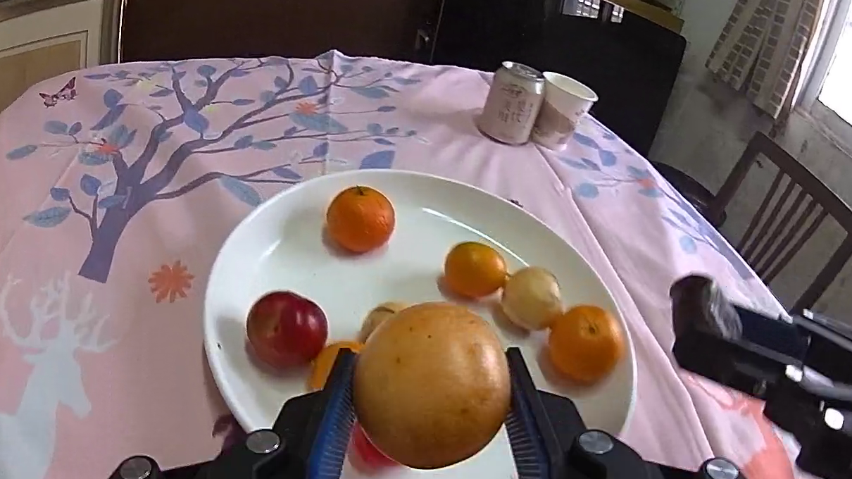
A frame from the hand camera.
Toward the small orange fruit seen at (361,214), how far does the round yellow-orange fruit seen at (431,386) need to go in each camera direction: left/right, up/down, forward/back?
4.3 cm to the left, 5.5 cm up, 17.8 cm forward
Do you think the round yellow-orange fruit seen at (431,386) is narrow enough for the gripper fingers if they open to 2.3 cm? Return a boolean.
False
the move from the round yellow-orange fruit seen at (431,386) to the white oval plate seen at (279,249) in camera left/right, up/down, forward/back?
9.5 cm to the left, 3.3 cm up, 16.9 cm forward
